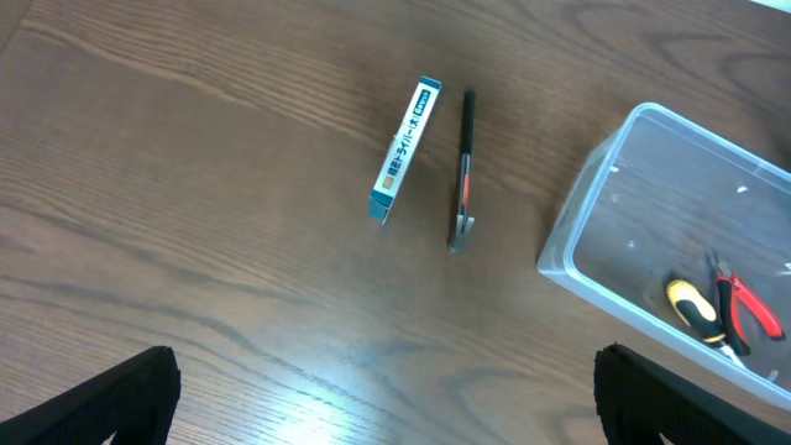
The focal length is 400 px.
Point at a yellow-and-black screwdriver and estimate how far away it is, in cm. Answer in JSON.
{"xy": [693, 308], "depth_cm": 41.4}
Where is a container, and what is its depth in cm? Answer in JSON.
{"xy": [676, 197], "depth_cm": 45.9}
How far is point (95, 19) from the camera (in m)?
0.461
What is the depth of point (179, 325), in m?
0.405
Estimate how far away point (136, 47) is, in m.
0.458
